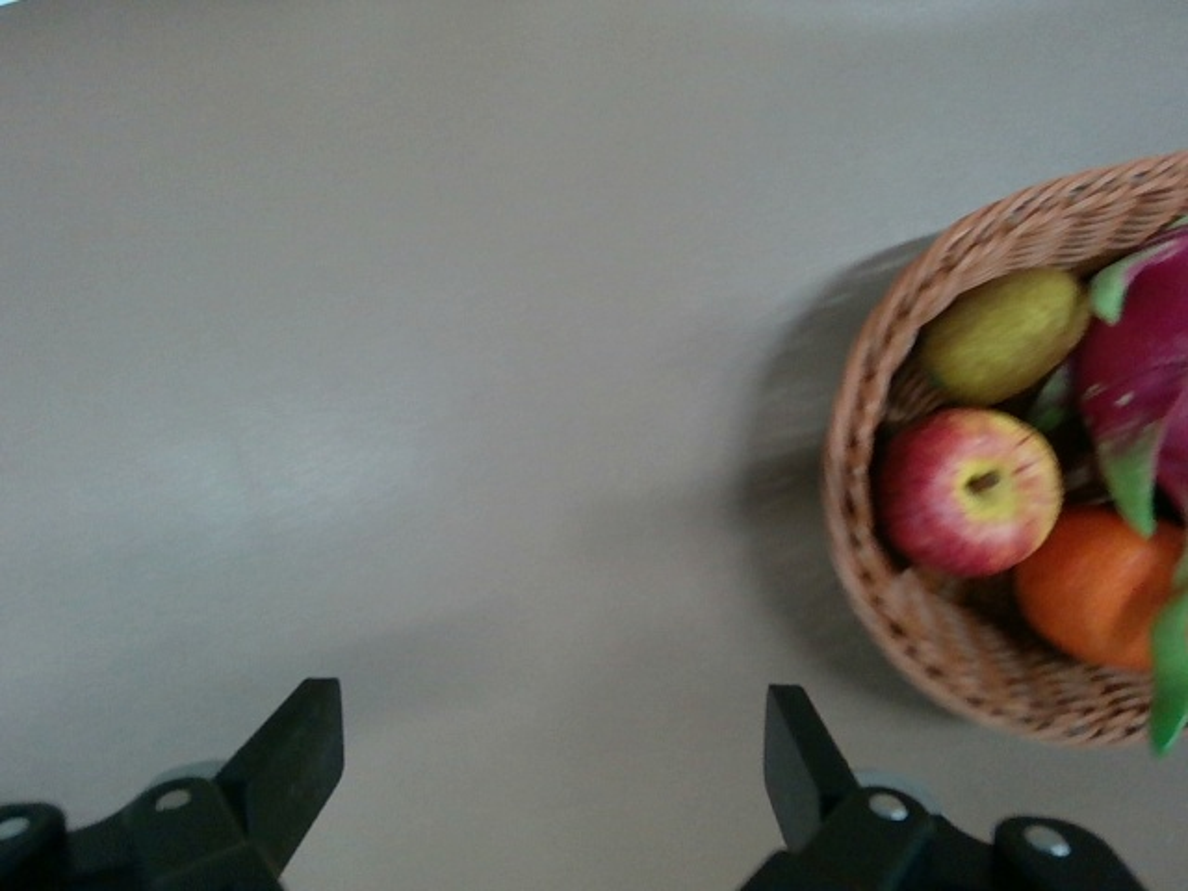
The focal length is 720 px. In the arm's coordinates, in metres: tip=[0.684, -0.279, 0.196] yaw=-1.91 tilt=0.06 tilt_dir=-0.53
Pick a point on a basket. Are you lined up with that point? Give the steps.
Basket: at (891, 615)
Going straight down, the gripper lands at: (575, 566)
Gap right in the picture ≈ 0.131 m
Gap up in the picture ≈ -0.011 m
Picture right, in the arm's axes = (cos(yaw), sin(yaw)) = (cos(-1.91), sin(-1.91)) = (-0.333, -0.943)
Picture up, in the arm's axes = (-sin(yaw), cos(yaw)) = (0.943, -0.333)
Move = gap right × picture right + gap up × picture up = 0.131 × (-0.333, -0.943) + (-0.011) × (0.943, -0.333) = (-0.054, -0.120) m
Goal = tip + move = (0.684, -0.279) + (-0.054, -0.120) = (0.630, -0.399) m
Distance to move = √((-0.054)² + (-0.120)²) = 0.132 m
Lined up (within 0.02 m)? 0.132 ≥ 0.02, so no
